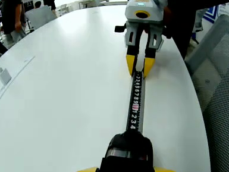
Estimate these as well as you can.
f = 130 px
in the picture how much farther away the table at column 55, row 106 is than the black tape measure case at column 127, row 153
Roughly is fine. Use a full sentence.
Relative to the camera, the table at column 55, row 106 is deeper than the black tape measure case at column 127, row 153 by 0.16m.
Which has the larger distance to the camera, the point at column 189, row 144 or the point at column 172, row 79? Use a full sentence.
Of the two, the point at column 189, row 144 and the point at column 172, row 79, the farther is the point at column 172, row 79.
Determine whether the point at column 121, row 138 is positioned farther from the camera than the point at column 215, row 100. Return a boolean.
false
Depth to the point at column 199, row 47, please. Roughly is fine. Use a full sentence.
From the viewpoint of this photo, the point at column 199, row 47 is 0.29m away.
How much extra depth does the point at column 99, row 9 have over the point at column 147, row 73? Roughly is fine. Use a full sentence.
Along the depth axis, the point at column 99, row 9 lies beyond the point at column 147, row 73 by 0.98m.
The black tape measure case at column 127, row 153 from the table at column 55, row 106, distance? Roughly is fine. Use a full sentence.
The segment joining the black tape measure case at column 127, row 153 and the table at column 55, row 106 has a length of 0.21m.
